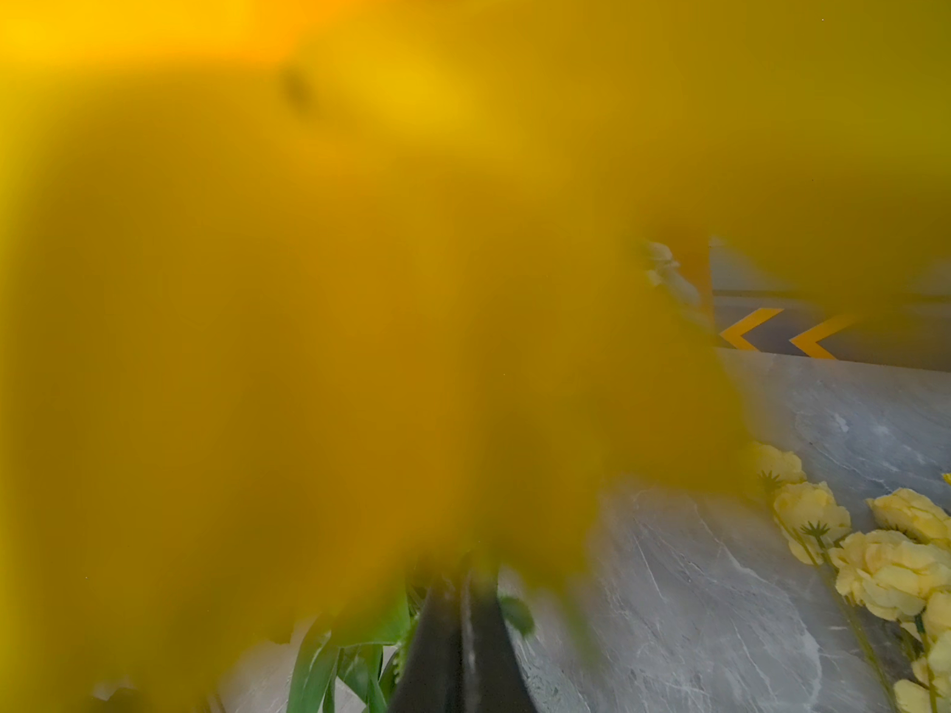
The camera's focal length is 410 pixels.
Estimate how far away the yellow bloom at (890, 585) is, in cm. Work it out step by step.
Physical size ≈ 6.1 cm
Endpoints: (879, 616), (909, 538)
Apparent size = √((909 - 879)² + (616 - 538)²) = 84 px
Distance = focal length · physical size / apparent size = 410 · 6.1 / 84 = 29.8 cm
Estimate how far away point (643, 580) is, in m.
0.412
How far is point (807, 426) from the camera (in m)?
0.464
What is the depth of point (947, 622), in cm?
26.3
